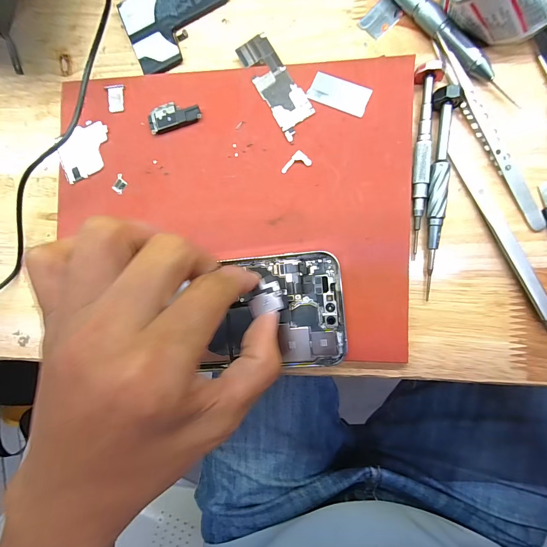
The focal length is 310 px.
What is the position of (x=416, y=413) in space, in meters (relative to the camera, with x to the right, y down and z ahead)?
(0.180, 0.176, 0.390)

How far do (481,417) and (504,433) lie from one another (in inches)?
0.97

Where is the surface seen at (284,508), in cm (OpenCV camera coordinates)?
(1.2, 25.3, 33.3)

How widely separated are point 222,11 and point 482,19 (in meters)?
0.17

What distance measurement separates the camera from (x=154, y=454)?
112mm

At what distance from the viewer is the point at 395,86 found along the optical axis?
197 mm

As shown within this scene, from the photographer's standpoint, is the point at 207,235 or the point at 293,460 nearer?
the point at 207,235

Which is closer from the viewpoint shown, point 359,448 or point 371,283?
point 371,283

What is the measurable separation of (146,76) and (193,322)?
7.92 inches

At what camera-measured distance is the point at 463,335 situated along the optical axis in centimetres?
19.9

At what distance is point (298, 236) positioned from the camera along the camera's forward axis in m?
0.21

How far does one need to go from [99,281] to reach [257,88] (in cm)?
16.6

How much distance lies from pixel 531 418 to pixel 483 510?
11.0 cm

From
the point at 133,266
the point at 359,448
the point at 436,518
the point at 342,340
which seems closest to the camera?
the point at 133,266

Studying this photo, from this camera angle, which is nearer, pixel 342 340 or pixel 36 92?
pixel 342 340

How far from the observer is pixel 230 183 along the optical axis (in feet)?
0.70

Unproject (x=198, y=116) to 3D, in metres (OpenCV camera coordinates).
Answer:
(-0.052, -0.108, 0.213)

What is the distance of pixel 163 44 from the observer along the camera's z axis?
22.1cm

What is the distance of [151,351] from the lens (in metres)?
0.10

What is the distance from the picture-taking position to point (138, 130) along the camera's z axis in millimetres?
221

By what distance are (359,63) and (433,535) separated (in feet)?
1.31

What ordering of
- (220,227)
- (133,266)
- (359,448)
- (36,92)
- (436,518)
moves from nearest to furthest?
(133,266) < (220,227) < (36,92) < (436,518) < (359,448)

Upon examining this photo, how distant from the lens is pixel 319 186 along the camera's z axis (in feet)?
0.67
